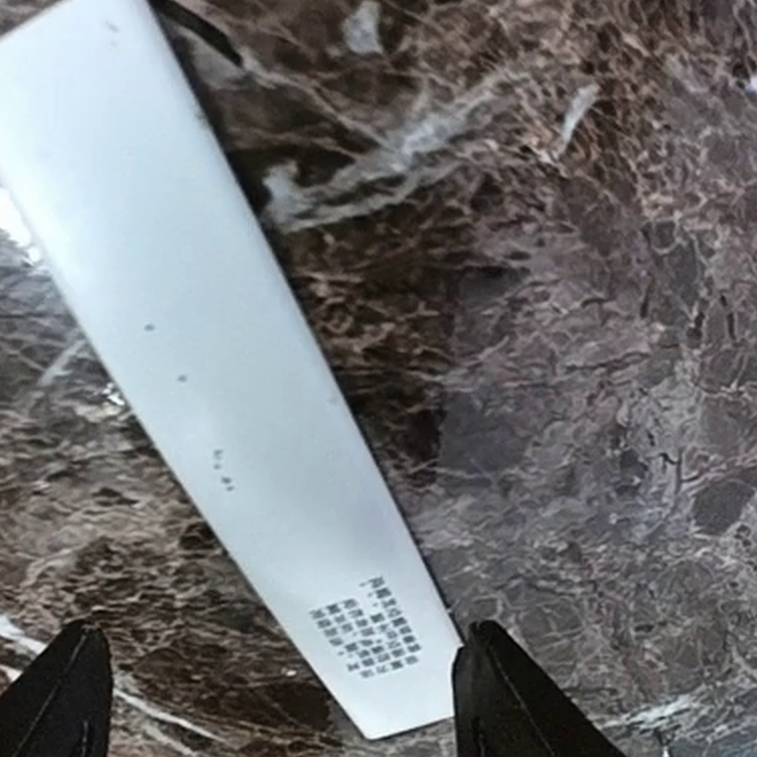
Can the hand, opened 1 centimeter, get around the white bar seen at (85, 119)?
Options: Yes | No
No
